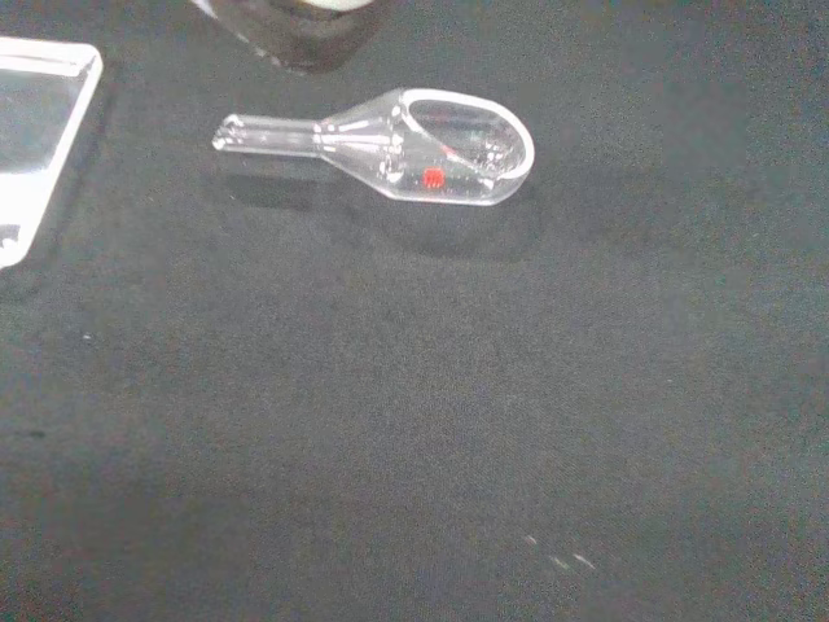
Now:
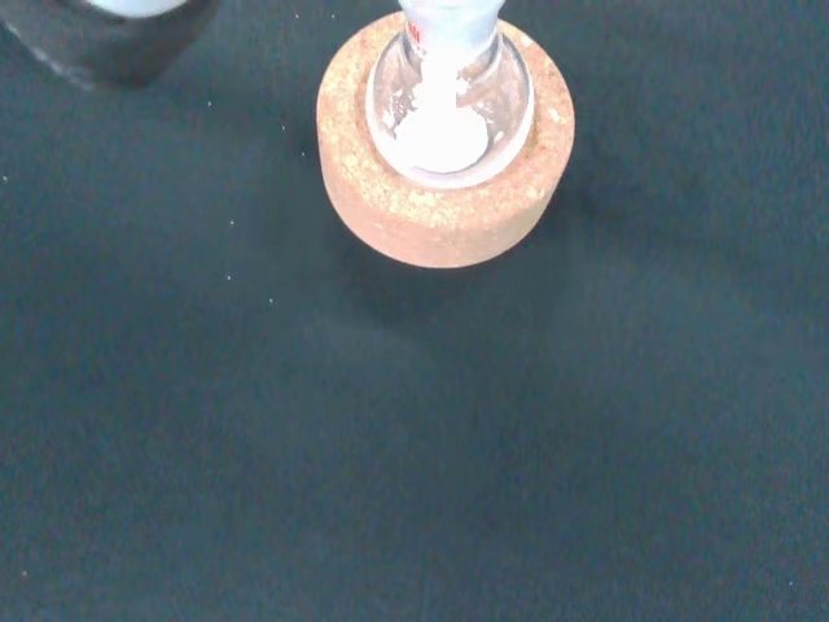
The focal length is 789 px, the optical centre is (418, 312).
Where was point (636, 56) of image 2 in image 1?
[89, 555]
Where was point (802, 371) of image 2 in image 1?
out of view
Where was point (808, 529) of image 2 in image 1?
out of view
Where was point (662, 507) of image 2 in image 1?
out of view
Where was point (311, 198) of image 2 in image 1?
out of view
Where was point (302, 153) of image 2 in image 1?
out of view
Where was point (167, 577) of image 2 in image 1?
out of view
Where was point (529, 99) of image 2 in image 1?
out of view
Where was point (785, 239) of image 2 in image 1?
out of view
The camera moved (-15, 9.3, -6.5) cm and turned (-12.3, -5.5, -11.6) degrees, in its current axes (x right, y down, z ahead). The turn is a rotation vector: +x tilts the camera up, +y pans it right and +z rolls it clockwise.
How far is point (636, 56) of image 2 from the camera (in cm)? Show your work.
Match in image 1: (89, 555)
Lens distortion: small
Without the rotation = (89, 555) rotated by (12.3, 5.5, 11.6) degrees = (161, 316)
Disparity in x = 161 - 636 = -475 px
Pixels from centre = 161 - 418 = -257 px
Depth = (focal length * move right - pixels from centre * move ahead) / disparity = (789 * (-15) - (-257) * (-6.5)) / (-475) = (-11835 - 1670.5) / (-475) = -13505.5 / (-475) = 28.4 cm
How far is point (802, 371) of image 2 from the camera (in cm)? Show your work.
Match in image 1: out of view, so can't triangulate
Estimated depth ~ 25.0 cm
